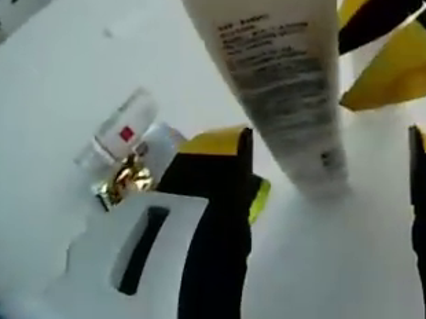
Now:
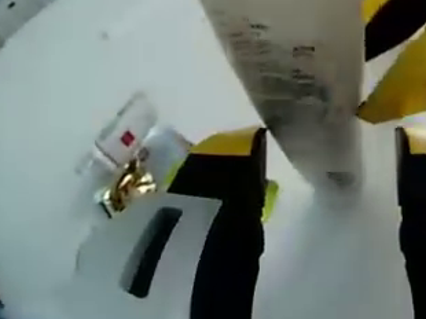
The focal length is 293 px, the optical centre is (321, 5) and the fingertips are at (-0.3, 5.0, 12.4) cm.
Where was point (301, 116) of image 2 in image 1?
[286, 117]
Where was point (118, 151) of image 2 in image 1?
[117, 146]
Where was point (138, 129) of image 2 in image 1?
[137, 125]
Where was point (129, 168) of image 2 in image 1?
[128, 162]
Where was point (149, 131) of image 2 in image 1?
[149, 126]
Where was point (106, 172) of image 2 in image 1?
[104, 166]
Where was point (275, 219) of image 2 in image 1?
[267, 215]
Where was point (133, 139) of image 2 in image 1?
[133, 134]
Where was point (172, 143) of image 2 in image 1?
[168, 139]
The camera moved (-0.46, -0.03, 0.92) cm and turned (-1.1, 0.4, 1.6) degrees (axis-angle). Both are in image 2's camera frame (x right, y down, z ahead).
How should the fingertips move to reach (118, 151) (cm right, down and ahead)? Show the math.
Match in image 1: (117, 146)
Lens distortion: too large to triangulate
Depth ≈ 20.3 cm
Right of the camera ≈ -19.4 cm
Down from the camera ≈ 14.0 cm
Offset = (right, down, depth) − fingertips = (-19.4, 14.0, 20.3) − (-0.3, 5.0, 12.4) = (-19.1, 9.0, 7.9) cm
Between the fingers? no
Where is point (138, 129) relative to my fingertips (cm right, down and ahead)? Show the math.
Match in image 1: (137, 125)
Lens distortion: too large to triangulate
Depth ≈ 23.1 cm
Right of the camera ≈ -18.4 cm
Down from the camera ≈ 12.5 cm
Offset = (right, down, depth) − fingertips = (-18.4, 12.5, 23.1) − (-0.3, 5.0, 12.4) = (-18.1, 7.5, 10.7) cm
Between the fingers? no
